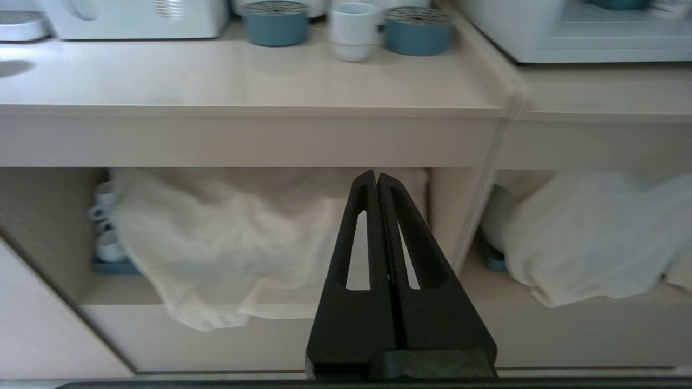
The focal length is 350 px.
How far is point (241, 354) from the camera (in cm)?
94.6
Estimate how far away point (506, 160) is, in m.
0.528
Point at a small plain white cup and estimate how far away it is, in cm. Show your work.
Position in the image: (352, 31)
Edge pixels: (328, 29), (377, 34)
Apparent span = sqrt((377 - 328)**2 + (34 - 29)**2) = 49 px
Real span ~ 7.7 cm
Distance from the camera = focal length * real span / apparent span = 350 * 7.7 / 49 = 55.0 cm
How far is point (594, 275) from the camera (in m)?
0.797
